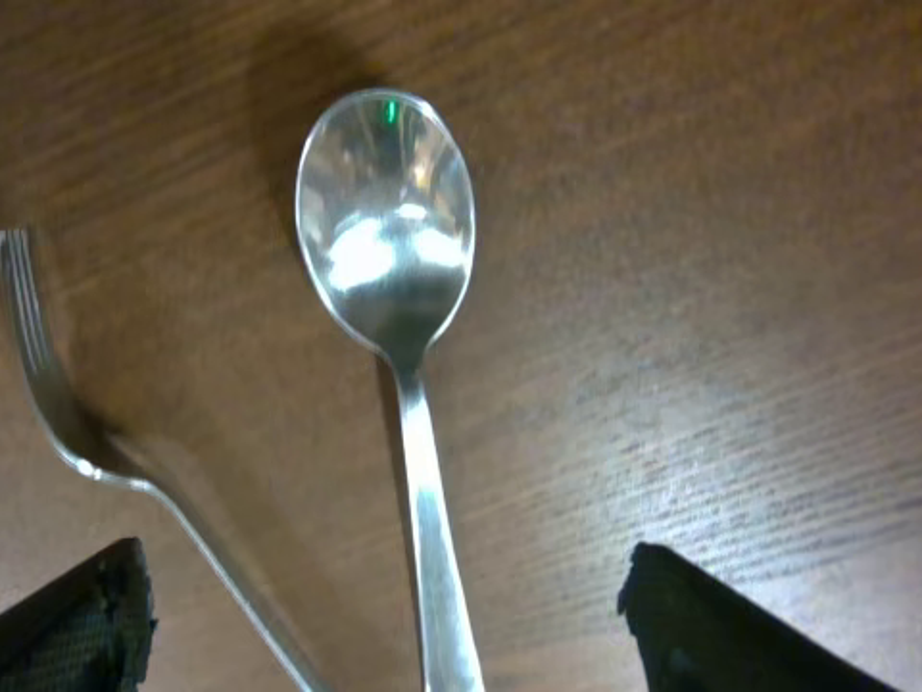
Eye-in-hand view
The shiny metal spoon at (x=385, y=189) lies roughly 87mm from the fingertips.
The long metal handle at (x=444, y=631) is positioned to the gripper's right.
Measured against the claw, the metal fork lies left.
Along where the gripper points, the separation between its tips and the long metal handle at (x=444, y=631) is 69mm.
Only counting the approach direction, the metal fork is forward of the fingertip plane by 73mm.
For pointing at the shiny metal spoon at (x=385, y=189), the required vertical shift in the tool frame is up.
